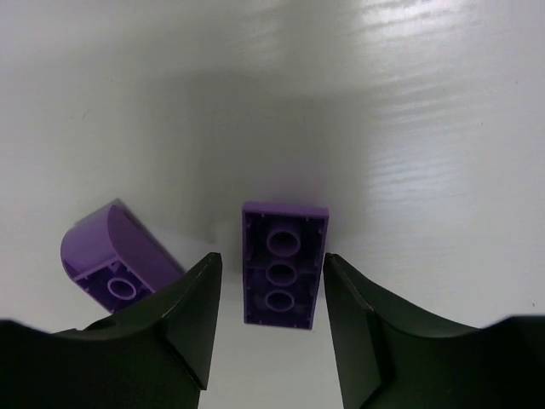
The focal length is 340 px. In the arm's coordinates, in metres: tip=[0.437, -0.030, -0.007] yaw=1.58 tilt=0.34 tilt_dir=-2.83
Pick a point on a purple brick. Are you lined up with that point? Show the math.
Purple brick: pixel (284, 256)
Where the gripper would land: (272, 257)
Offset right in the picture ≈ 0.006 m
Offset up in the picture ≈ 0.009 m
Picture right, in the arm's axes = (cos(yaw), sin(yaw)) = (cos(1.58), sin(1.58)) = (-0.009, 1.000)
Picture up, in the arm's axes = (-sin(yaw), cos(yaw)) = (-1.000, -0.009)
Move = offset right × picture right + offset up × picture up = 0.006 × (-0.009, 1.000) + 0.009 × (-1.000, -0.009) = (-0.009, 0.006) m
Target = tip + move = (0.437, -0.030) + (-0.009, 0.006) = (0.428, -0.024) m
Length of the move = √((-0.009)² + 0.006²) = 0.011 m
Lined up (within 0.02 m)? 0.011 < 0.02, so yes
